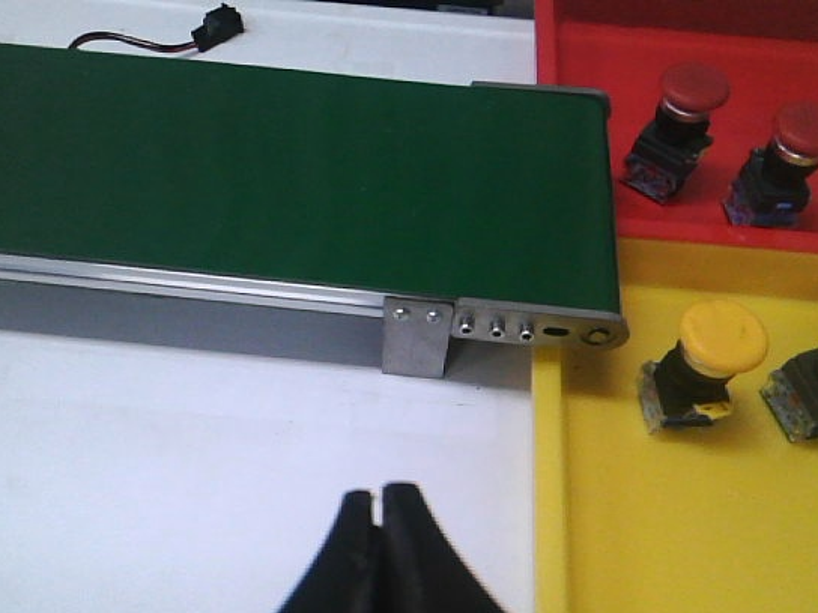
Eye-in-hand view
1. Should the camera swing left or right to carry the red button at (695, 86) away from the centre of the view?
Left
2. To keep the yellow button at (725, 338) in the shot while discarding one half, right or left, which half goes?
Left
